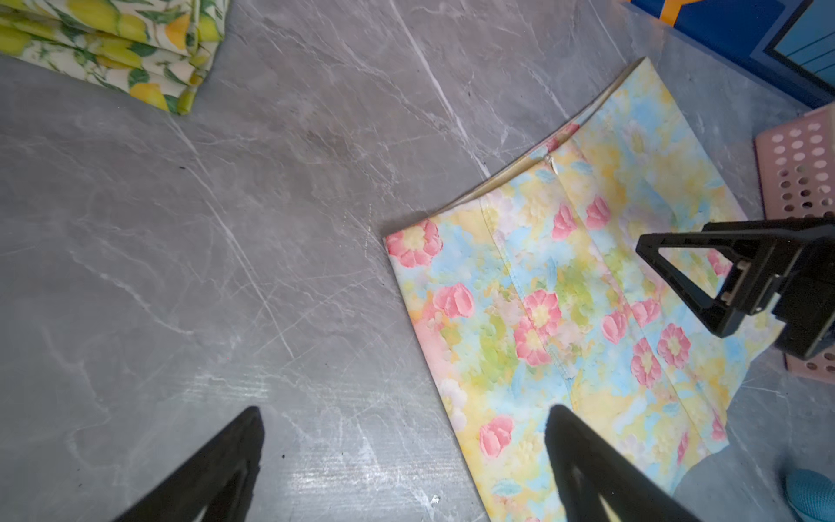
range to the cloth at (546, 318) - 28.0 centimeters
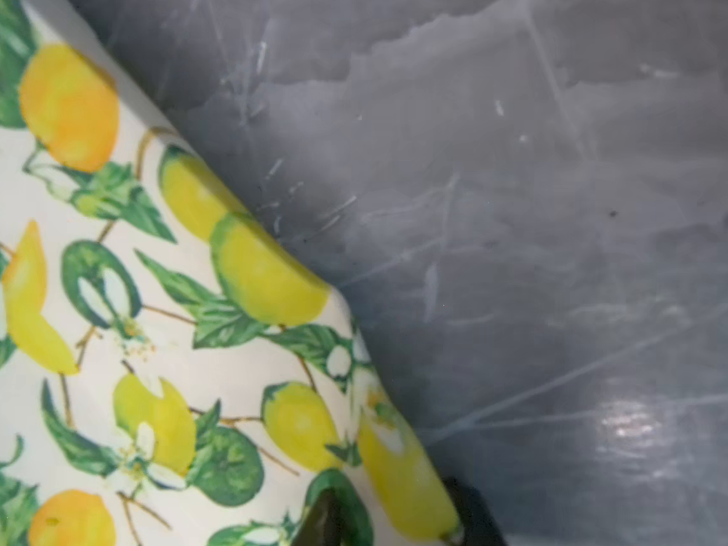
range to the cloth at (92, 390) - 10.3 centimeters
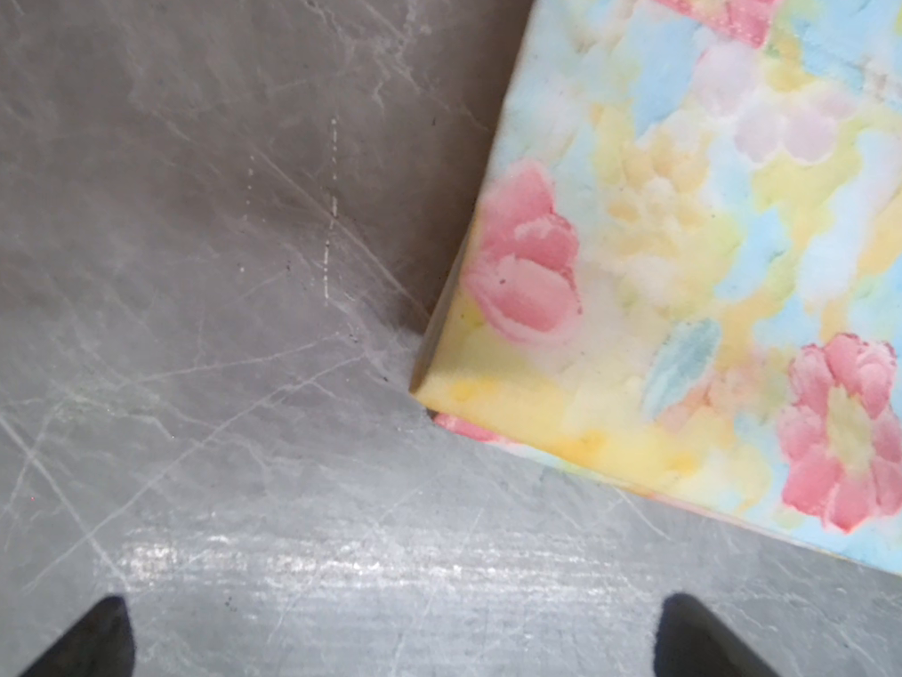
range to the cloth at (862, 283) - 15.4 centimeters
